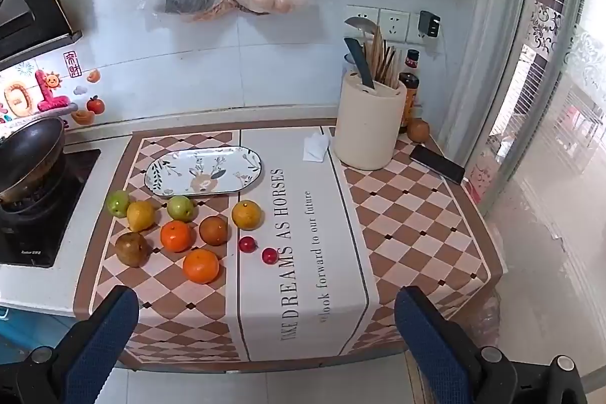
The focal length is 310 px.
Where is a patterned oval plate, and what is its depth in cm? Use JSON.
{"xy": [224, 169], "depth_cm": 72.1}
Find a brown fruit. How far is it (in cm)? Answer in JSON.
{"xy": [133, 251], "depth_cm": 52.8}
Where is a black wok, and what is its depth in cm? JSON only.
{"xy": [24, 158], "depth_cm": 69.0}
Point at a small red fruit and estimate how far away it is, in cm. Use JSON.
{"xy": [247, 244], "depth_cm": 56.7}
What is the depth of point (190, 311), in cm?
49.7
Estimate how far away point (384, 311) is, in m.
0.521
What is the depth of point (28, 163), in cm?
69.2
